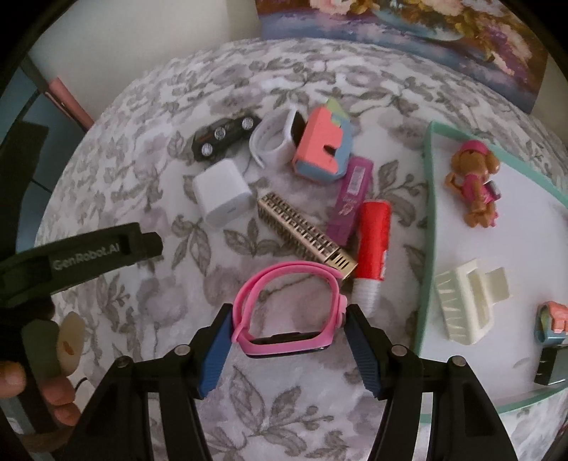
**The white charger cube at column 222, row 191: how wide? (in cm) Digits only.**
3.9

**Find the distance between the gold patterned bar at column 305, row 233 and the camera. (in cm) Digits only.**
13.9

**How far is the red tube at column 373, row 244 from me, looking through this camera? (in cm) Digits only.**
12.6

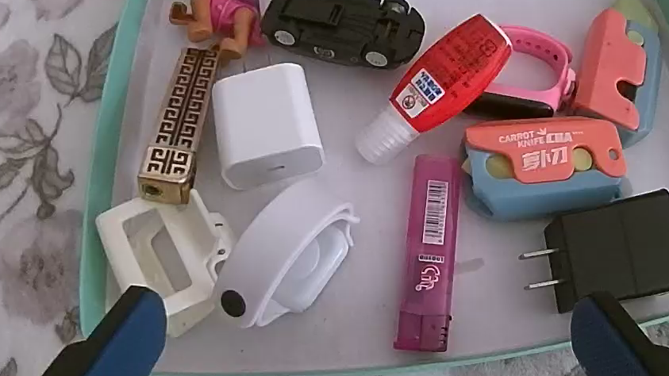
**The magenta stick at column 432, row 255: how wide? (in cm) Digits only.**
1.9

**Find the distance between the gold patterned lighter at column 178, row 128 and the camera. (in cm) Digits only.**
18.7

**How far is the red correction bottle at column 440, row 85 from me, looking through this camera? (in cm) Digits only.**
18.7

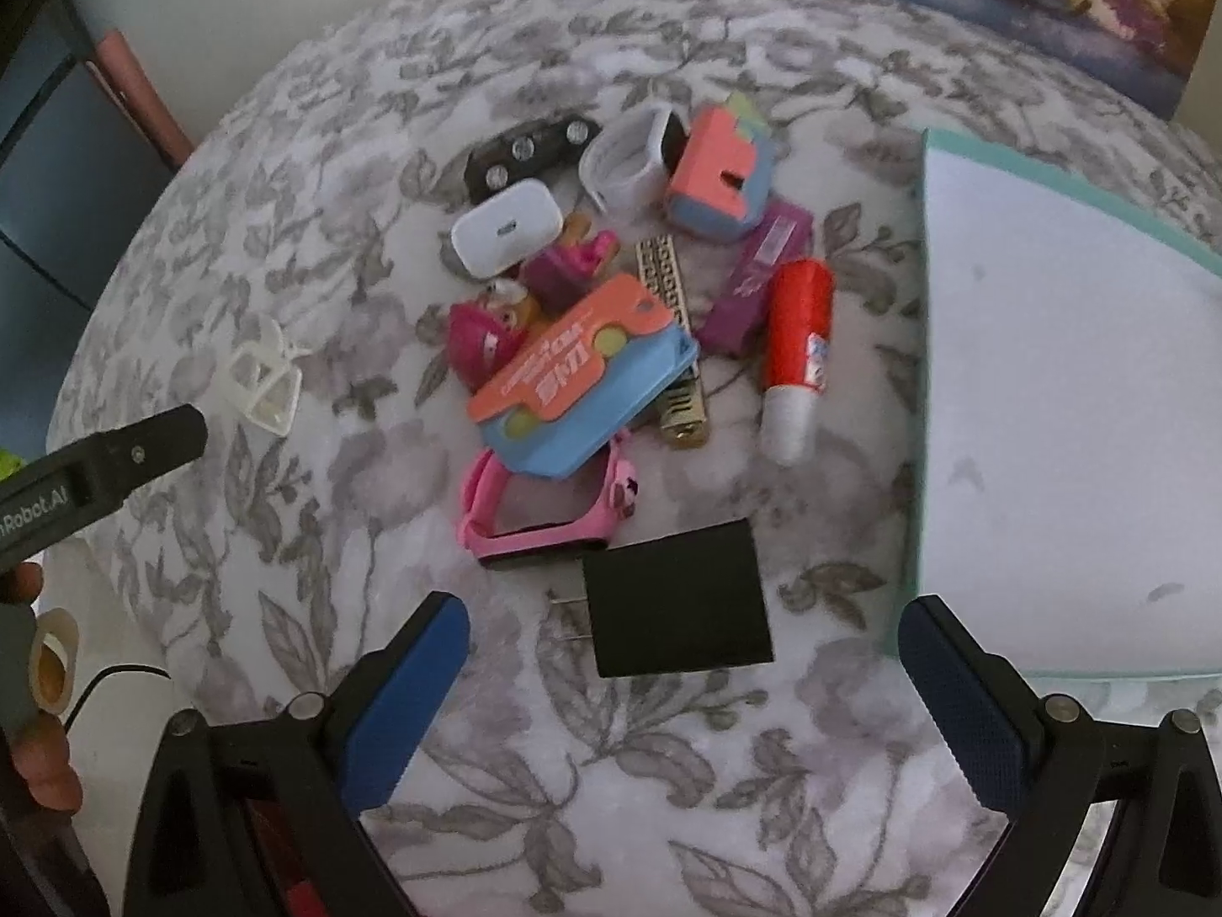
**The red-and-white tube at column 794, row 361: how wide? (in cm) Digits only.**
2.1

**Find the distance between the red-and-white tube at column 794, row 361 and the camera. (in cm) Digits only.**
16.6

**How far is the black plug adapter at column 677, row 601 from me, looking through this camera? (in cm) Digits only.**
13.7

